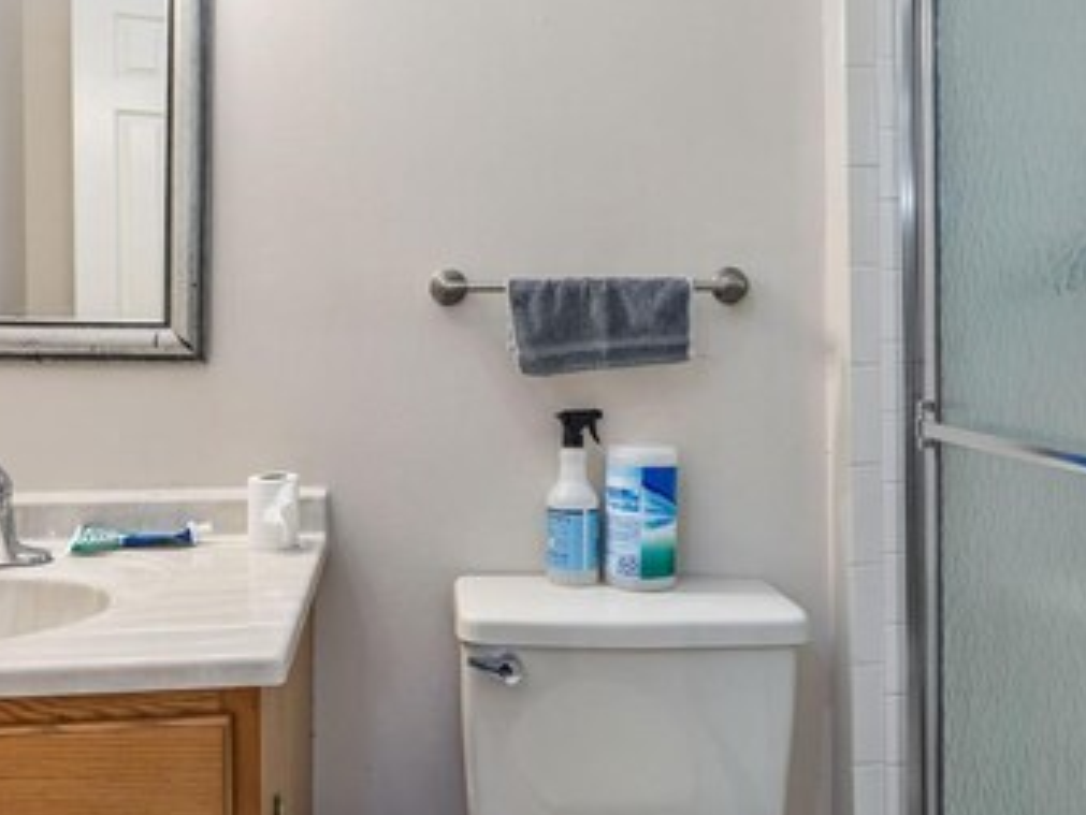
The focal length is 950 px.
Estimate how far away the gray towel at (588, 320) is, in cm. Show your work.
Opposite edges: (511, 327), (691, 323)
Real size parallel to the image plane ≈ 25.1 cm
Size in the image = √((691 − 511)² + (327 − 323)²) = 180 px
Depth = focal length × real size / size in the image = 950 × 25.1 / 180 = 132.5 cm
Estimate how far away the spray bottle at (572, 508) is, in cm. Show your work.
Opposite edges: (573, 408), (572, 585)
Real size parallel to the image plane ≈ 24.5 cm
Size in the image = √((573 − 572)² + (585 − 408)²) = 177 px
Depth = focal length × real size / size in the image = 950 × 24.5 / 177 = 131.5 cm
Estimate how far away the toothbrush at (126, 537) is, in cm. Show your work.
Opposite edges: (69, 540), (200, 539)
Real size parallel to the image plane ≈ 17.7 cm
Size in the image = √((200 − 69)² + (540 − 539)²) = 131 px
Depth = focal length × real size / size in the image = 950 × 17.7 / 131 = 128.4 cm
